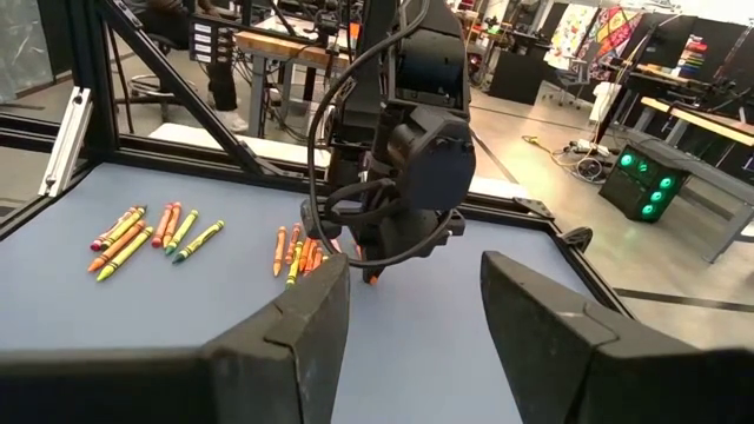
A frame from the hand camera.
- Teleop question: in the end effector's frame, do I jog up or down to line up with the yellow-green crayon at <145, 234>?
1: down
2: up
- 1: down
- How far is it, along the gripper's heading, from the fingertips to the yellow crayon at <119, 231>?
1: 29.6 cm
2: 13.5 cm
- 1: 29.6 cm
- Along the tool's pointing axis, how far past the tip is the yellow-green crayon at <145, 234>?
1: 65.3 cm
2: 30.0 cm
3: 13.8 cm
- 2: 30.0 cm
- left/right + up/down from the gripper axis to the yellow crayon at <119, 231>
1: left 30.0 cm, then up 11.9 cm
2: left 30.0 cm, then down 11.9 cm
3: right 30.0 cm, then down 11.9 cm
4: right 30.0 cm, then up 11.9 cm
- 2: left 30.0 cm, then down 11.9 cm
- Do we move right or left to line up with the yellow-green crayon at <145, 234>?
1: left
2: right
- 1: left
